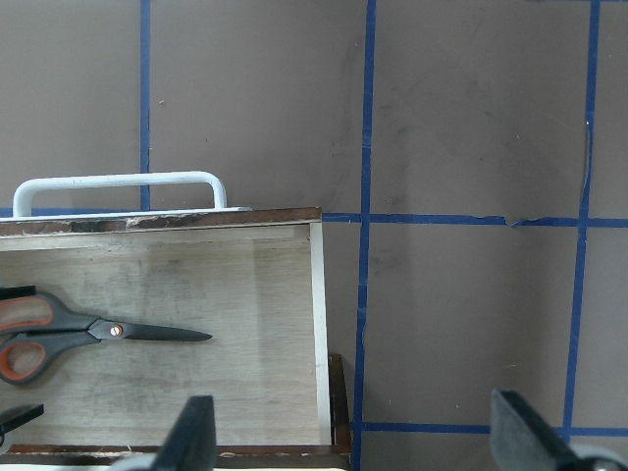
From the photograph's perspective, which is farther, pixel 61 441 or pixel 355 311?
pixel 355 311

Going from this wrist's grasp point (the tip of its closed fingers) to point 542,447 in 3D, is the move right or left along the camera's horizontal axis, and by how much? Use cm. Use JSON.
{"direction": "right", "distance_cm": 4.4}

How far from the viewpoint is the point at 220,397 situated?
390mm

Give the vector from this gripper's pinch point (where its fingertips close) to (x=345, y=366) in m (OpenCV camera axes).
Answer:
(0.022, 0.088, 0.354)

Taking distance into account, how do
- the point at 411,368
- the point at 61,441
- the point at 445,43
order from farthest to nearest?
1. the point at 411,368
2. the point at 445,43
3. the point at 61,441

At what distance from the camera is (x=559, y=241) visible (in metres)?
0.497

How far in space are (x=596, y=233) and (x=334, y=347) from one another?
31.3cm

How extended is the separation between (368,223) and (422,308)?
0.113 m

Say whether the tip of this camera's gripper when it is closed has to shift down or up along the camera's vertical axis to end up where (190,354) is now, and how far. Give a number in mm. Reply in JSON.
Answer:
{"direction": "down", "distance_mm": 43}

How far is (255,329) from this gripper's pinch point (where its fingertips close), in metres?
0.239

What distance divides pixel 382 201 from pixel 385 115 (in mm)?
93

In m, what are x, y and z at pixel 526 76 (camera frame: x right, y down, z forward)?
(0.224, -0.171, 0.482)

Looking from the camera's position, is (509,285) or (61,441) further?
(509,285)

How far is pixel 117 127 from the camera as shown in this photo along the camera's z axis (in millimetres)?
499

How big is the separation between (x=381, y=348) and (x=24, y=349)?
0.348 m

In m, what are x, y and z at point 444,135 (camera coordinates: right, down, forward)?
(0.140, -0.109, 0.490)

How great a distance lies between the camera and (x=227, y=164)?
49.9 centimetres

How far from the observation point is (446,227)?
498 mm

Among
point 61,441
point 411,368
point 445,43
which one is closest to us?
point 61,441

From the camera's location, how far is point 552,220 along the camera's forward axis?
0.495 m

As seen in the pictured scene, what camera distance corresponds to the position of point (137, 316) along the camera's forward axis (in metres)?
0.392

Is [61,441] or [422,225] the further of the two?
[422,225]

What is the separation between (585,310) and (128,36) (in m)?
0.582

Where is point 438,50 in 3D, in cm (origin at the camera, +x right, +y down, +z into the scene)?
(13.0, -19.8, 48.3)

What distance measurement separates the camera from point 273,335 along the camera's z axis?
1.278ft

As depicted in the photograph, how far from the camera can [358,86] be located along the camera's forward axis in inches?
19.21

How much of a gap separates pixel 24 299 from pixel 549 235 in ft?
1.704
